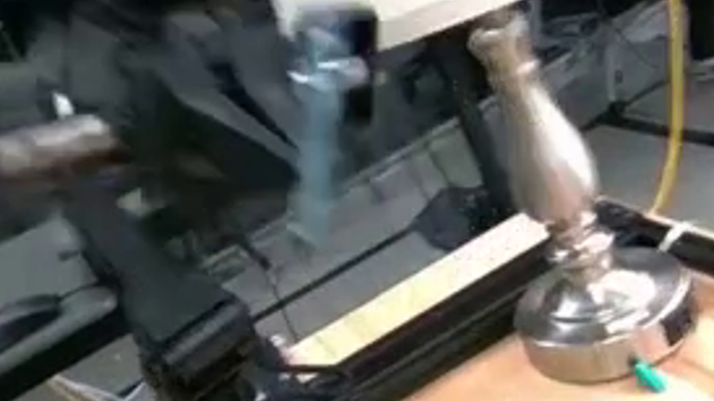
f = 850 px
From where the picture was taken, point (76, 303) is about 102.4 centimetres away.
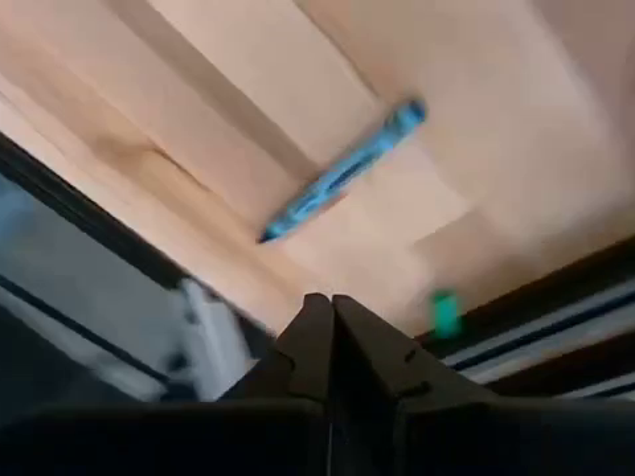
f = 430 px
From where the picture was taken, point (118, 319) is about 25.6 centimetres away.
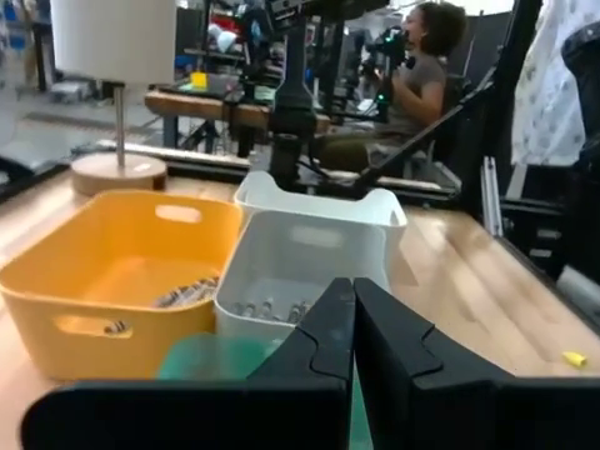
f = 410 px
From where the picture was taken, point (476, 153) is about 73.6 centimetres away.
